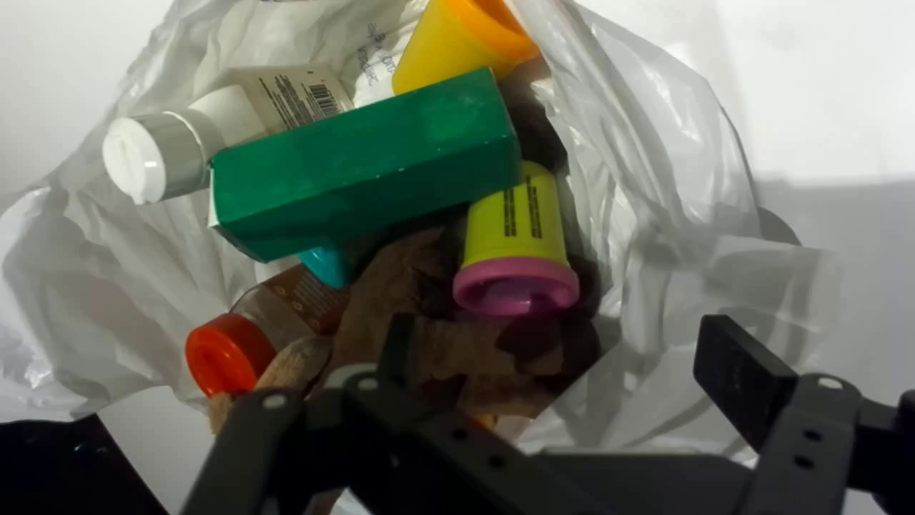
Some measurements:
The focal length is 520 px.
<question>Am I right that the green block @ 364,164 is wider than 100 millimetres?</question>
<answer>No.</answer>
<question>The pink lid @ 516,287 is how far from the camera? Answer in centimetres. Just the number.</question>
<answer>21.4</answer>
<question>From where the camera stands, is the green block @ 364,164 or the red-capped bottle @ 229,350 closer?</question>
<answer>green block</answer>
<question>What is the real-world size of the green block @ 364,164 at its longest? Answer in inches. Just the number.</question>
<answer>4.4</answer>
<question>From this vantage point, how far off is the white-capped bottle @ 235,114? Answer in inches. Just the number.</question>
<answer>8.3</answer>
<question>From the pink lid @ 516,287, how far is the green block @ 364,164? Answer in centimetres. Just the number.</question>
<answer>7.8</answer>
